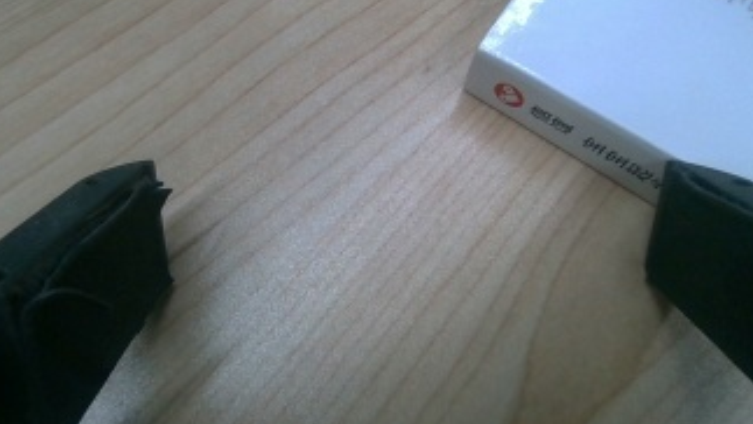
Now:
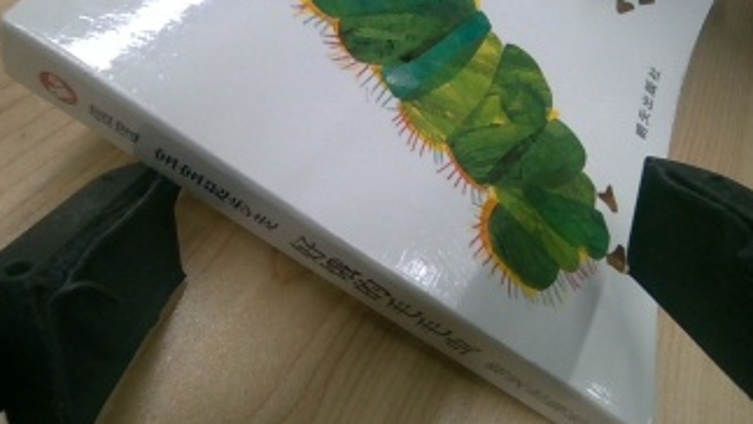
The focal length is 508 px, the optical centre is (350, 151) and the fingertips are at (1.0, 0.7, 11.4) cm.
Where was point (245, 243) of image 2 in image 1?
[630, 205]
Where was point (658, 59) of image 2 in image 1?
out of view
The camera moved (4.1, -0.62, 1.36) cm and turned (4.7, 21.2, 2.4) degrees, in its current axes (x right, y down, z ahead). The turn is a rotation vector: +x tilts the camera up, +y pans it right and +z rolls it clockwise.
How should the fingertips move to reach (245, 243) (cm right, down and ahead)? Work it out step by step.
Same point in image 1: (630, 205)
Lens distortion: small
Without the rotation = (630, 205) rotated by (-4.7, -21.2, -2.4) degrees = (422, 232)
Disparity in x = 422 - 245 = 177 px
Pixels from centre = 422 - 350 = 72 px
Depth = (focal length × move right - pixels from centre × move ahead) / disparity = (508 × 4.1 - 72 × 1.36) / 177 = (2082.8 - 97.92) / 177 = 1984.88 / 177 = 11.2 cm
Right of the camera = (x - centre x) × depth / focal length = (245 - 350) × 11.2 / 508 = -2.3 cm
Down from the camera = (y - centre y) × depth / focal length = (243 - 151) × 11.2 / 508 = 2.0 cm
Offset = (right, down, depth) - fingertips = (-2.3, 2.0, 11.2) - (1.0, 0.7, 11.4) = (-3.3, 1.3, -0.2) cm
Would the fingertips close on that exact spot? maybe
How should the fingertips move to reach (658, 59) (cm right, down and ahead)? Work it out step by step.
Same point in image 1: out of view, so can't triangulate
Depth by eye ≈ 13.8 cm
Right of the camera = (x - centre x) × depth / focal length = (658 - 350) × 13.8 / 508 = 8.4 cm
Down from the camera = (y - centre y) × depth / focal length = (59 - 151) × 13.8 / 508 = -2.5 cm
Offset = (right, down, depth) - fingertips = (8.4, -2.5, 13.8) - (1.0, 0.7, 11.4) = (7.4, -3.2, 2.4) cm
Would the fingertips close on that exact spot? no
